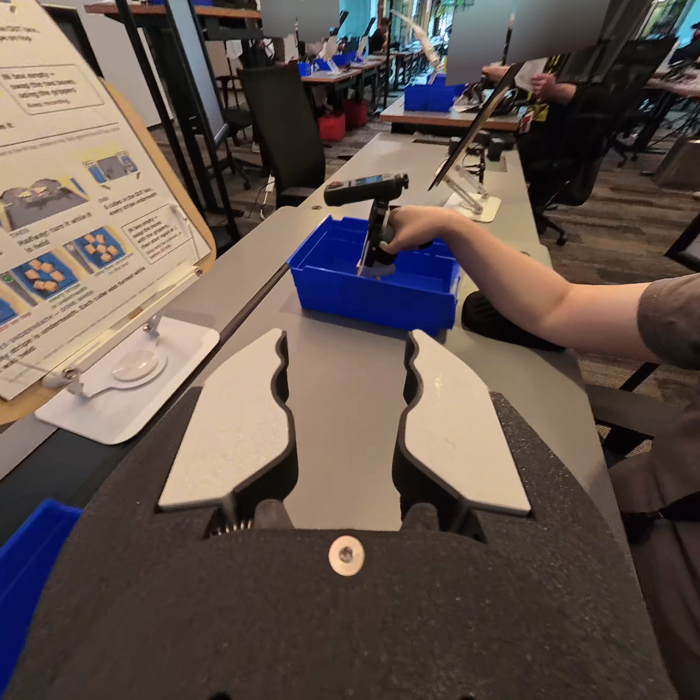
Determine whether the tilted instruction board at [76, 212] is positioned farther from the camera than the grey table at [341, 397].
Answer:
no
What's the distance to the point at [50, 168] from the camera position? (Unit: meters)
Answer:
0.281 m
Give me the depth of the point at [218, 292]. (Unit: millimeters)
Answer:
603 mm
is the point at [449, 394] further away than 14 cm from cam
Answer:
no
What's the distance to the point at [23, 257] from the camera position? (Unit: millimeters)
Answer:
264 mm
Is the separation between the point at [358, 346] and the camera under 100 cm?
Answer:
yes
